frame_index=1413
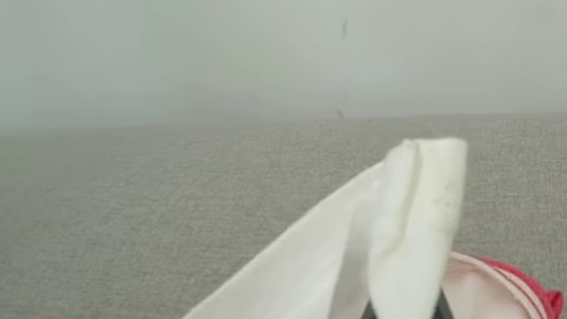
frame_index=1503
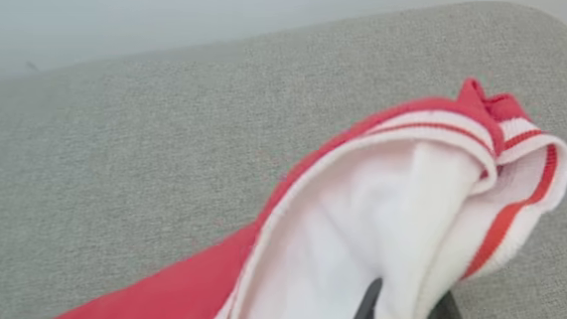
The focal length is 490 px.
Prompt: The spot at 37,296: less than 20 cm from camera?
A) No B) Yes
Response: A

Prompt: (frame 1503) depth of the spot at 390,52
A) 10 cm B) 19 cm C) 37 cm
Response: C

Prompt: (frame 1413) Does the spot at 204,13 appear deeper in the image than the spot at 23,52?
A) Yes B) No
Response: B

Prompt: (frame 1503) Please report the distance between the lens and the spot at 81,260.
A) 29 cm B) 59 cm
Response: A

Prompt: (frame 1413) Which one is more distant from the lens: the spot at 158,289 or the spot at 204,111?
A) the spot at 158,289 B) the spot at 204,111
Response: B

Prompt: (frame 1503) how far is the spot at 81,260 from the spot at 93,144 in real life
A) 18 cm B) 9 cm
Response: B

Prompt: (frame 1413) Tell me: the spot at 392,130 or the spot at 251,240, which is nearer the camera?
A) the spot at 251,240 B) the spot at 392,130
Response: A

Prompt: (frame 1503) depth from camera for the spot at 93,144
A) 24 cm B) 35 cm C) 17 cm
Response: B

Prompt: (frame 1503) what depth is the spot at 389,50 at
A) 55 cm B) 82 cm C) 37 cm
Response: C

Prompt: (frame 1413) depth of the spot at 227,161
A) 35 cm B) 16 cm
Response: A

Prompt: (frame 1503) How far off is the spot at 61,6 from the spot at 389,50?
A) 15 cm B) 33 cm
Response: B

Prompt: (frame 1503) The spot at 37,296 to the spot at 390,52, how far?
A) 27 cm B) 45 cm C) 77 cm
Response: A

